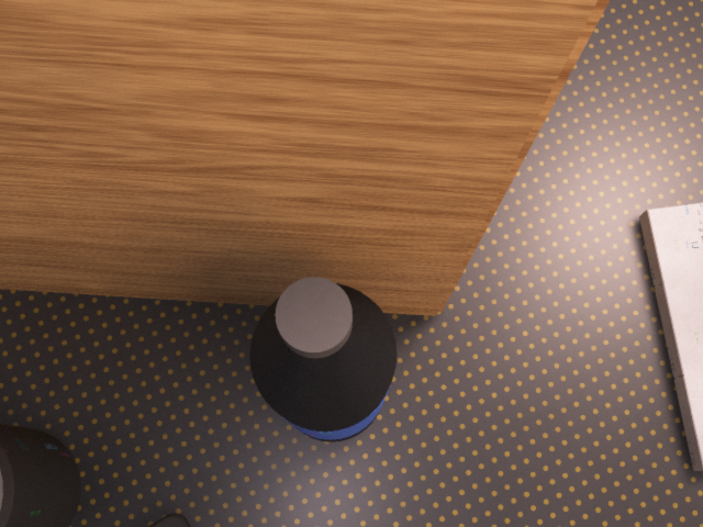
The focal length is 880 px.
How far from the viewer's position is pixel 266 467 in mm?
625

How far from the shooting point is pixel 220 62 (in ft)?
0.871

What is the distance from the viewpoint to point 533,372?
25.20 inches

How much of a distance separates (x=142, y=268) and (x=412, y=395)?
214 mm

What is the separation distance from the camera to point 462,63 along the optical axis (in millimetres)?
255

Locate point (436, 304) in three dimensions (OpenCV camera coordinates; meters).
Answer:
(0.059, 0.028, 0.607)

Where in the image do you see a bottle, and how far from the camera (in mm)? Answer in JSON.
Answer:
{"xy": [324, 361], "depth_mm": 374}

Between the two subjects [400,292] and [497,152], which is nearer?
[497,152]

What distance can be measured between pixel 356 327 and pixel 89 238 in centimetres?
17.0

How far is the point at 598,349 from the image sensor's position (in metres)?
0.644

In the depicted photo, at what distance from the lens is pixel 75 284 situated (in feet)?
2.040

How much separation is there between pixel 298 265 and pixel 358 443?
172mm

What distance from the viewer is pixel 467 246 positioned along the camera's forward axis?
1.484ft

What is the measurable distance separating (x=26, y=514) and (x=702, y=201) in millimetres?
520

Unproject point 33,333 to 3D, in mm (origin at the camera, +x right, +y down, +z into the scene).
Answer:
(-230, 51, 648)

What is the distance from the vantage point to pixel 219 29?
9.66 inches
